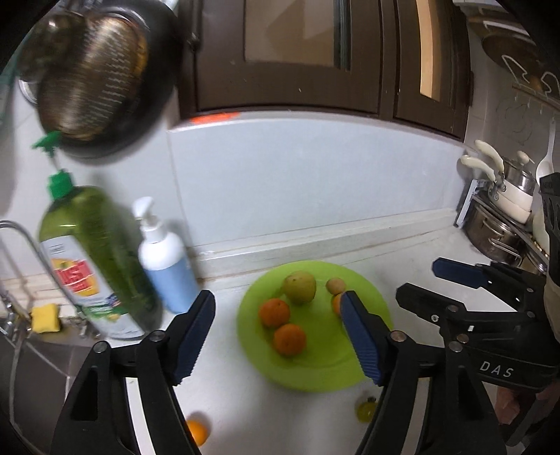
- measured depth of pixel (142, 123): 19 cm
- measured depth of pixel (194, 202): 29 cm
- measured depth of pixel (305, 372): 22 cm
